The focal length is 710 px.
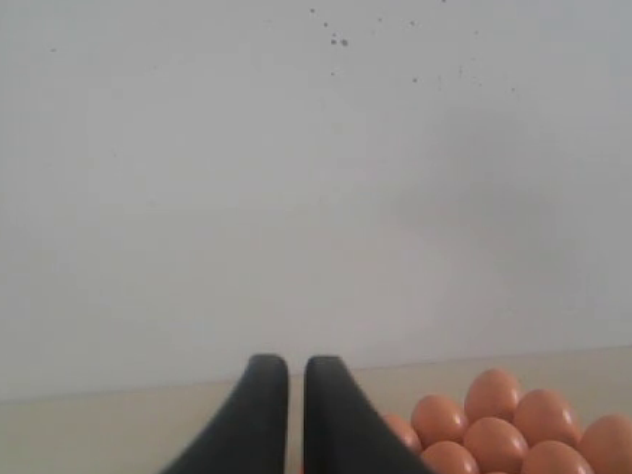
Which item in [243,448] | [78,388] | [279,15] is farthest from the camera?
[78,388]

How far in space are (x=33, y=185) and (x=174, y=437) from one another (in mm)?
256

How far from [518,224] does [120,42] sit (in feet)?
1.312

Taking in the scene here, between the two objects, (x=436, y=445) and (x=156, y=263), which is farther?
(x=156, y=263)

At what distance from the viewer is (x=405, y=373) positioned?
0.698 meters

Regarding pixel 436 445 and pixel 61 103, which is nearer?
pixel 436 445

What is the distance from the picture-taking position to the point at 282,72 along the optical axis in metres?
0.631

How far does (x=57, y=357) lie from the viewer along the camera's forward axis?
68.6 cm

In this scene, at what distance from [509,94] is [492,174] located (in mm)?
73

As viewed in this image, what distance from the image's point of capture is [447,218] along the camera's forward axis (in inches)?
26.71

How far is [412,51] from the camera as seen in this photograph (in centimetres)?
63.3

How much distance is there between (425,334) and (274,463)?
0.643m

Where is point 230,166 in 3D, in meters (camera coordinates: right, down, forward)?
(-0.078, -0.064, 0.651)

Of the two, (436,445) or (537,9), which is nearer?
(436,445)

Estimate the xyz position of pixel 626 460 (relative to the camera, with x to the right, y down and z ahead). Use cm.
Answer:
(18.0, 12.9, 41.7)

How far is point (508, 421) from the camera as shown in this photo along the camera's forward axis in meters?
0.490

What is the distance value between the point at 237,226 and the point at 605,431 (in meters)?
0.363

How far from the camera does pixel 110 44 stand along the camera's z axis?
61.3 cm

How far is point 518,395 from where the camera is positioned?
509mm

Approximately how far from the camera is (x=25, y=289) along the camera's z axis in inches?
26.14

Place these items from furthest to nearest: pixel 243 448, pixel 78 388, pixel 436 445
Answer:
pixel 78 388 → pixel 436 445 → pixel 243 448

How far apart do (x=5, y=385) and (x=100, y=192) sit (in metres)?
0.216

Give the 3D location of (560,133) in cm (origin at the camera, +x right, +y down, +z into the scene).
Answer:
(22.5, -9.5, 66.2)
